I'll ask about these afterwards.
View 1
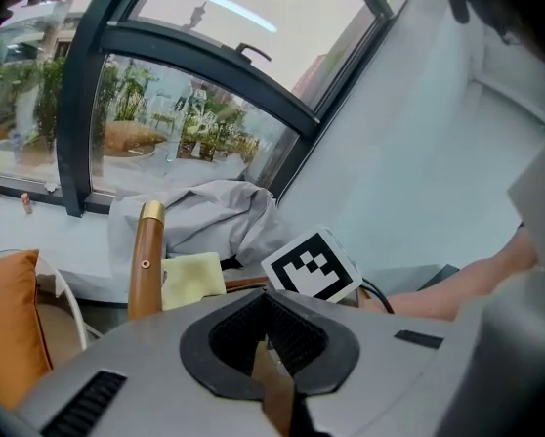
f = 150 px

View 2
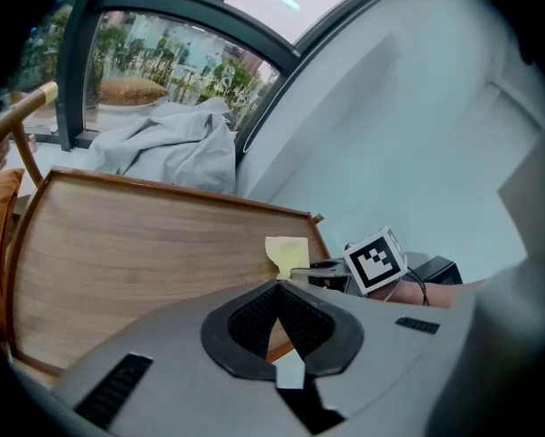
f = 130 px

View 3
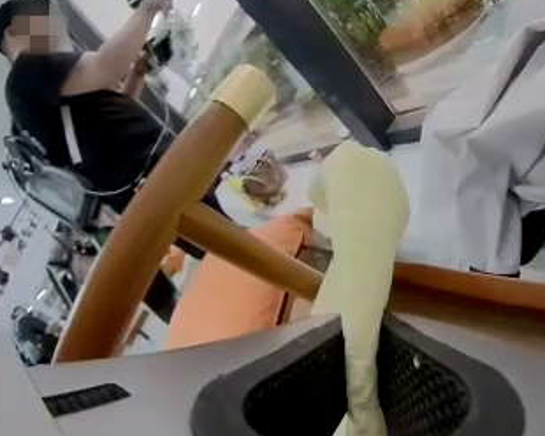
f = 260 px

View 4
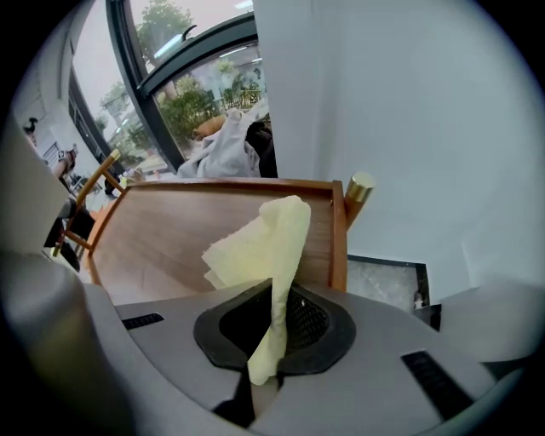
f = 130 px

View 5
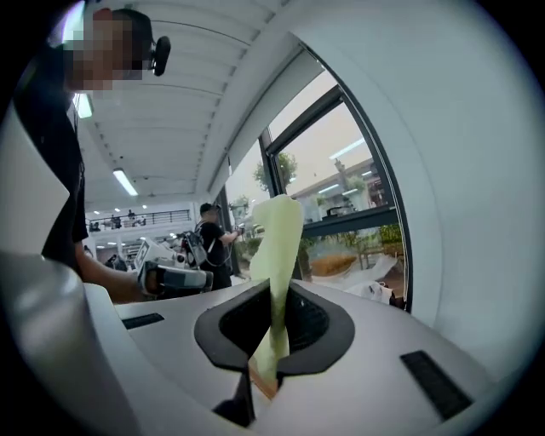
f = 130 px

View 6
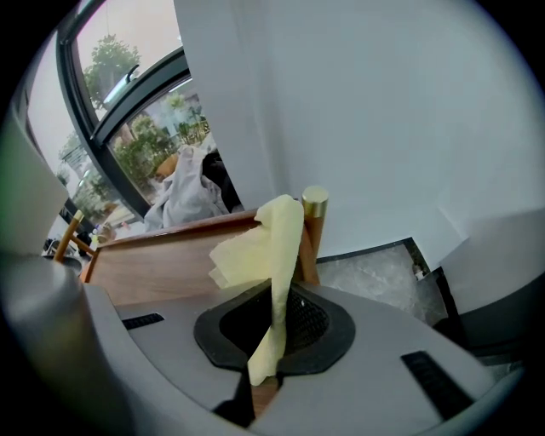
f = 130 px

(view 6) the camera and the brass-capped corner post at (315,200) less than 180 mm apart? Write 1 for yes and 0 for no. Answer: 1
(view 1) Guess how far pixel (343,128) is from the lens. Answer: 529 mm
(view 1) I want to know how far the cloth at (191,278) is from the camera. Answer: 172 mm
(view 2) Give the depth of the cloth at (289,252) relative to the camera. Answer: 258 mm
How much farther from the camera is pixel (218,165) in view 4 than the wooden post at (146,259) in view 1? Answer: 262 mm
